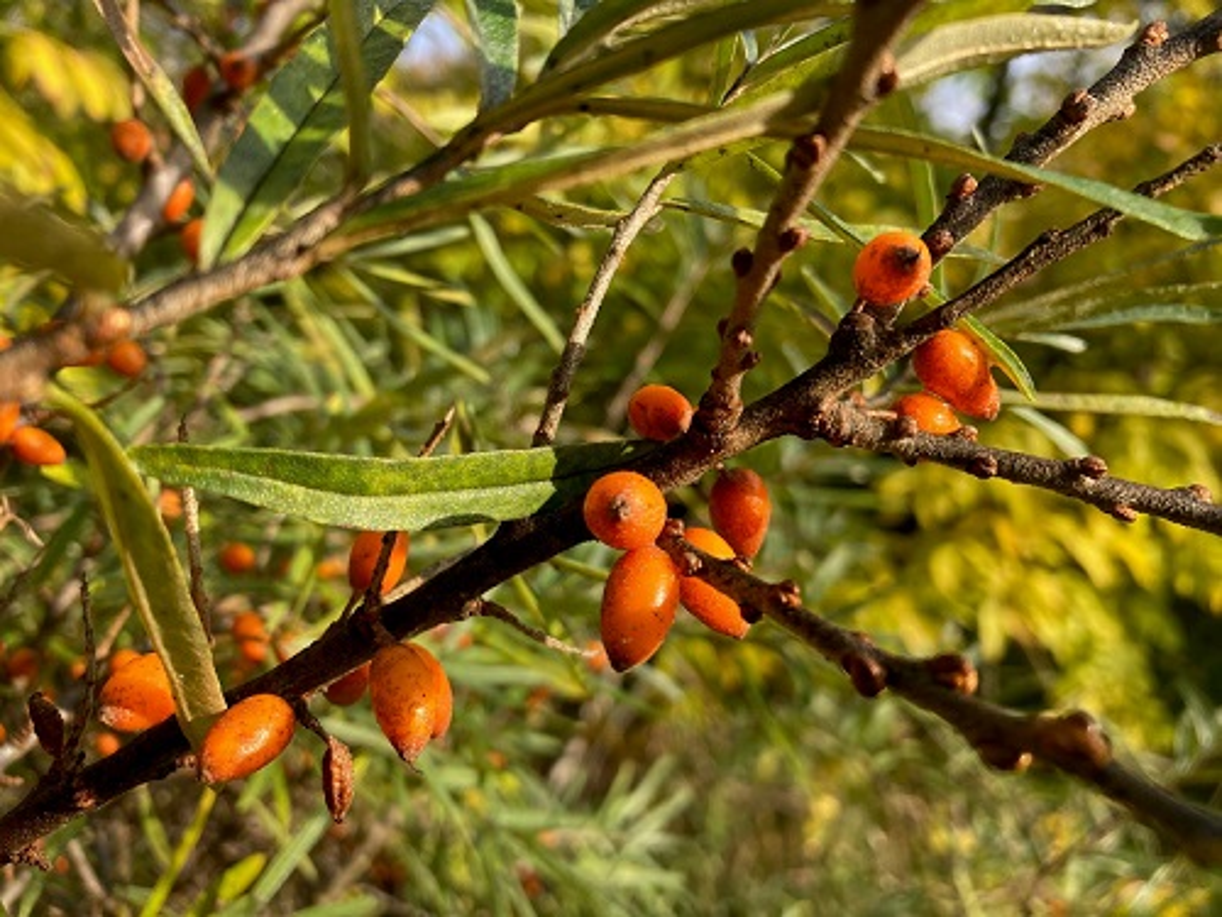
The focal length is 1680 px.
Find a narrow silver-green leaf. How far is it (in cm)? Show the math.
Location: (387, 482)
Edges: (138, 463), (621, 463)
Apparent size = 621 - 138 = 483 px
True size ≈ 3.4 cm
Distance from the camera = focal length · true size / apparent size = 1680 · 3.4 / 483 = 11.8 cm
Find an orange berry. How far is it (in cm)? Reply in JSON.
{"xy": [406, 698], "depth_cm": 11.9}
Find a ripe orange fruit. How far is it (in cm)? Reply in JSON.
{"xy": [639, 605], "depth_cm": 11.5}
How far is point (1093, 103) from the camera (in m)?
0.130
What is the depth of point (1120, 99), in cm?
13.1
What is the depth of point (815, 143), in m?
0.098
